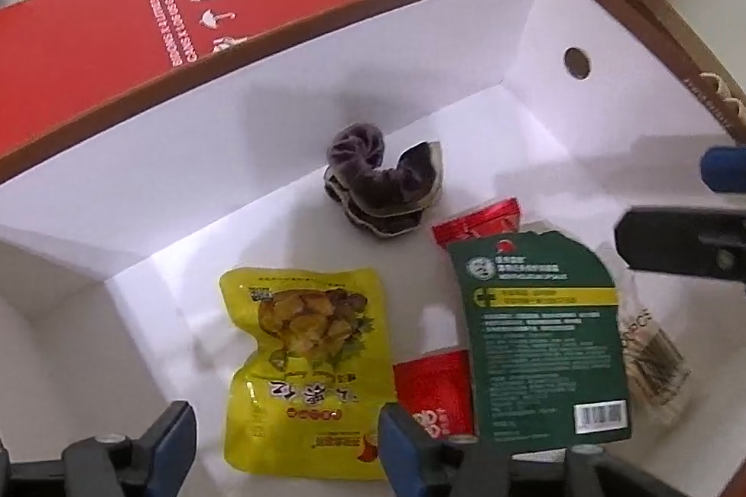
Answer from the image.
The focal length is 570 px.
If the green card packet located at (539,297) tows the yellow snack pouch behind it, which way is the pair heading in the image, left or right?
right
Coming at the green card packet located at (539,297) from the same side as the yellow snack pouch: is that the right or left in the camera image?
left
